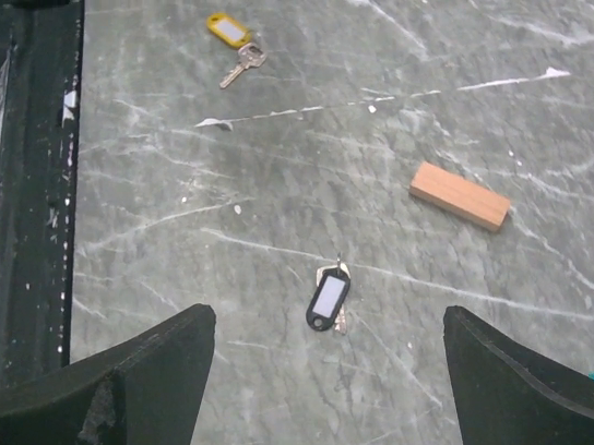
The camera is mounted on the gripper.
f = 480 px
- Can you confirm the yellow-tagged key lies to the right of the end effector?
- no
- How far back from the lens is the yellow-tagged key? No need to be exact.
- The distance between the camera and the yellow-tagged key comes out to 43 centimetres.
